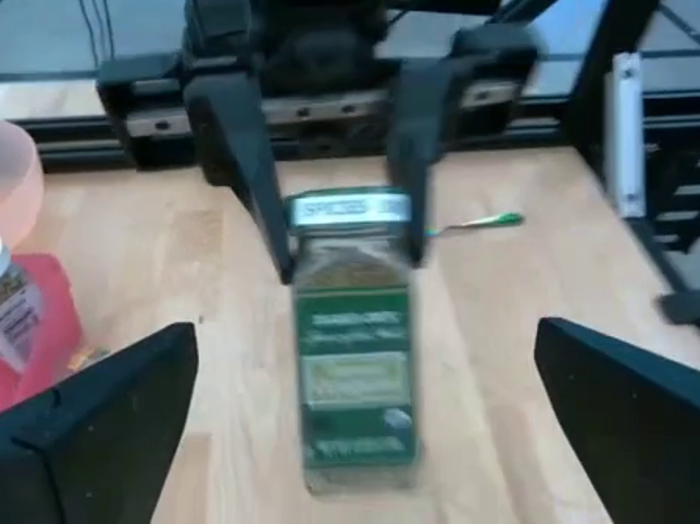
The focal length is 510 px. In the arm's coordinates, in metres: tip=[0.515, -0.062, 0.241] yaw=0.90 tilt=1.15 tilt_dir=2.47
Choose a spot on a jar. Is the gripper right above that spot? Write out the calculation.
Jar: pixel (353, 351)
Spot straight below the gripper: (347, 481)
Gap right in the image ~ 0.001 m
Gap up in the image ~ 0.029 m
Image right, in the arm's axes = (cos(yaw), sin(yaw)) = (cos(0.90), sin(0.90)) = (0.622, 0.783)
Image up, in the arm's axes = (-sin(yaw), cos(yaw)) = (-0.783, 0.622)
Move = gap right * image right + gap up * image up = 0.001 * (0.622, 0.783) + 0.029 * (-0.783, 0.622) = (-0.022, 0.019) m
Target = tip + move = (0.515, -0.062) + (-0.022, 0.019) = (0.493, -0.043) m
Length of the move = sqrt((-0.022)**2 + 0.019**2) = 0.029 m
Lined up (within 0.02 m)? 0.029 >= 0.02, so no
